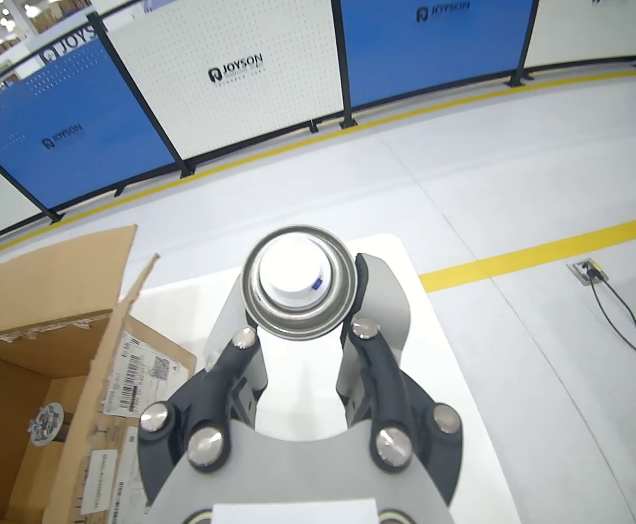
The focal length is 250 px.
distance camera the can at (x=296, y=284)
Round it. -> 9 centimetres.
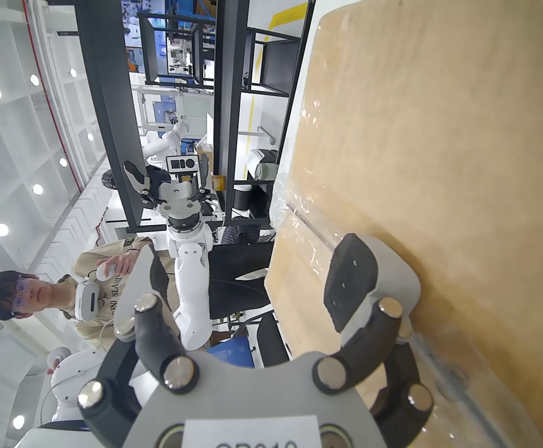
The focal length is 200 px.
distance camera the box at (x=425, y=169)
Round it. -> 7 centimetres.
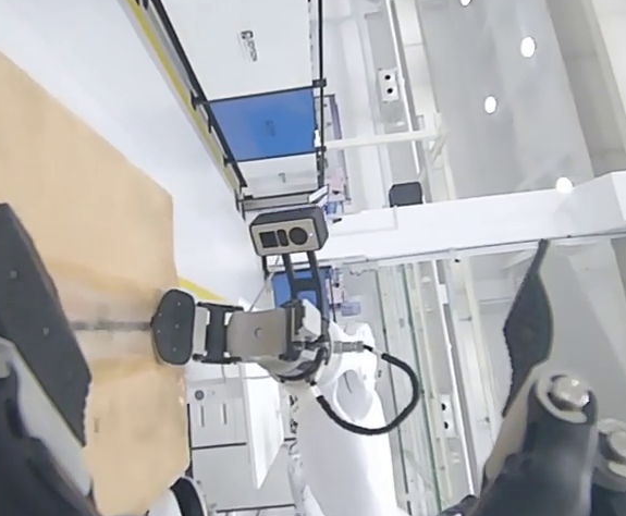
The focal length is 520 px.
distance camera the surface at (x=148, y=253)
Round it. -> 39 centimetres.
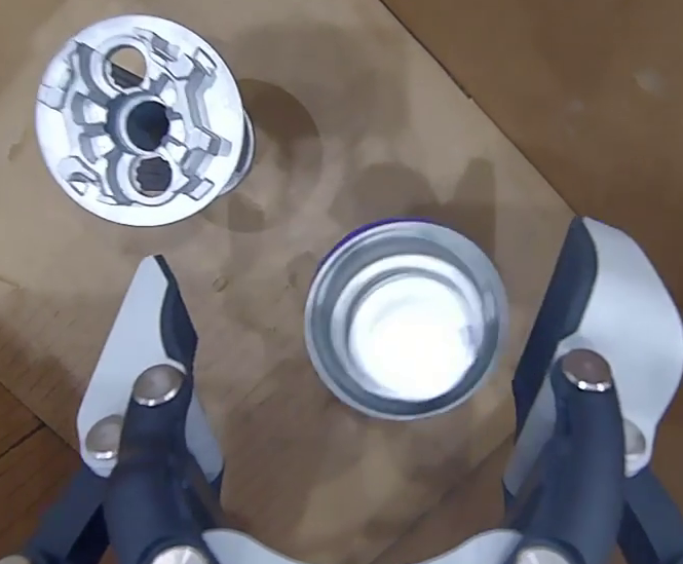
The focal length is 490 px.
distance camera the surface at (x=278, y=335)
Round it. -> 21 centimetres.
